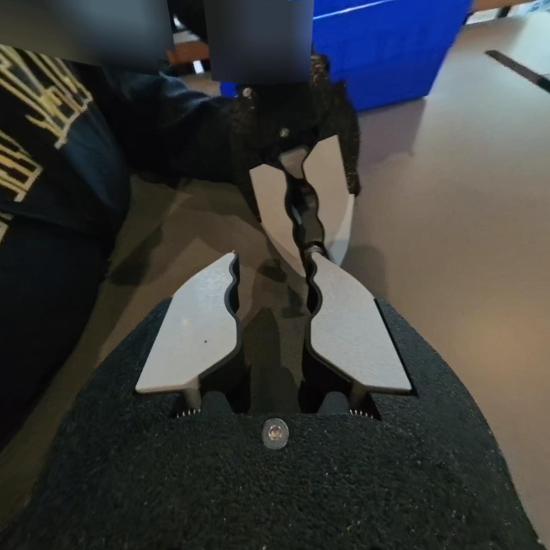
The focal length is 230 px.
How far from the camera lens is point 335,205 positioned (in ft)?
0.526

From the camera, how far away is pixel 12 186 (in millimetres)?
140

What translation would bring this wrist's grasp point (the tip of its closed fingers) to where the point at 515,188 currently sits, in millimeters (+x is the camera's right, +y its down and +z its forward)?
(222, -69, 70)

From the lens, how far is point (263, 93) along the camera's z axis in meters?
0.163

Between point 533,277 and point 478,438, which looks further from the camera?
point 533,277

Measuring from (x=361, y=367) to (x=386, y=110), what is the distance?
38.5cm

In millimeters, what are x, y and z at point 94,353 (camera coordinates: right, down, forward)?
(-141, 61, 179)

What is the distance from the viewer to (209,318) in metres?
0.082

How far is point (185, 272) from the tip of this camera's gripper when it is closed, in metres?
0.107

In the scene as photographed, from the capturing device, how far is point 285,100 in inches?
6.27

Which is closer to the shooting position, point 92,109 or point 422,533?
point 422,533

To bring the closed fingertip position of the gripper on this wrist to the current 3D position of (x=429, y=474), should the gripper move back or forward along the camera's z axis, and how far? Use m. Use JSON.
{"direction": "back", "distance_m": 0.100}

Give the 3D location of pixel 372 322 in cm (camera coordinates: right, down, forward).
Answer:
(3.4, 1.7, 8.0)

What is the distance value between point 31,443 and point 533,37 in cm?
81.5

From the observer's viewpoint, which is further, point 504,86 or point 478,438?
point 504,86

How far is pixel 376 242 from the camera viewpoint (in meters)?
0.201

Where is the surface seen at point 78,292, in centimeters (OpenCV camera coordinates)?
(-15.5, 1.3, 18.2)

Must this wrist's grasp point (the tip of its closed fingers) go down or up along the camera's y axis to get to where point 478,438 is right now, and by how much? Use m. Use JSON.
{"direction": "down", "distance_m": 0.047}

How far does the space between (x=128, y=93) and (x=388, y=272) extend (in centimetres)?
32.4

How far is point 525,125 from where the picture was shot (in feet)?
0.859

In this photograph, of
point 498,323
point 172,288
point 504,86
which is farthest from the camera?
point 504,86

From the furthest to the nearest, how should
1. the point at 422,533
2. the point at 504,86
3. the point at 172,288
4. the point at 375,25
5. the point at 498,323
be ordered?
the point at 504,86 → the point at 375,25 → the point at 172,288 → the point at 498,323 → the point at 422,533

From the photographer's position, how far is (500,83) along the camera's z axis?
0.320m

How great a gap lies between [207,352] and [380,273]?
157 mm

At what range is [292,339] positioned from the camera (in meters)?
0.164

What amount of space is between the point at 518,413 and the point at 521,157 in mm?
251

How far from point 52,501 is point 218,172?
0.908 feet
